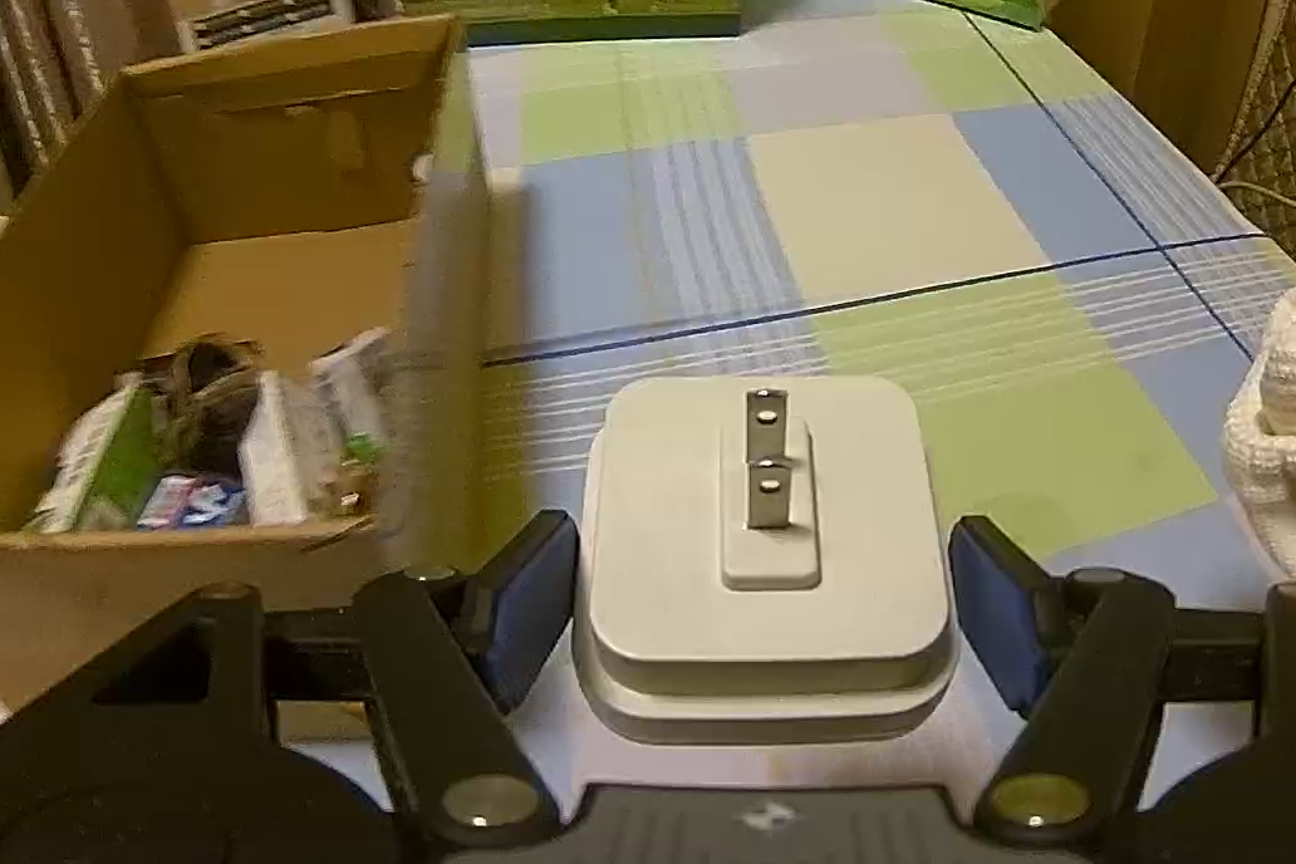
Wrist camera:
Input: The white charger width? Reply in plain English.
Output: Looks like 5.5 centimeters.
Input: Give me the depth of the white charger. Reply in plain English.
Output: About 13.2 centimeters.
